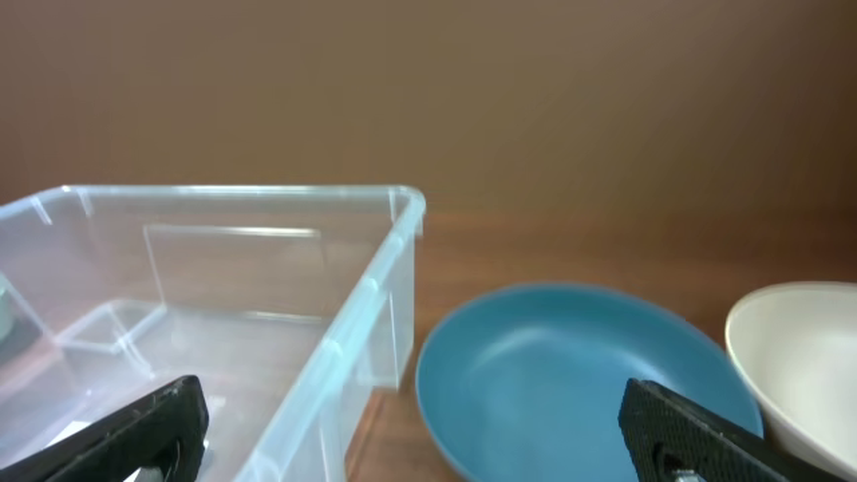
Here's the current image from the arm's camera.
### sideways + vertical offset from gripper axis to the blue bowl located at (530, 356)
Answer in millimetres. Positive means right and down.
(86, 164)

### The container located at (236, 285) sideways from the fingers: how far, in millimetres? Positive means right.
-187

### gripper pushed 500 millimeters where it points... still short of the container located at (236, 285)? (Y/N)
N.

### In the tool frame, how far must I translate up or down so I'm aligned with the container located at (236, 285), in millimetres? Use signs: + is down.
147

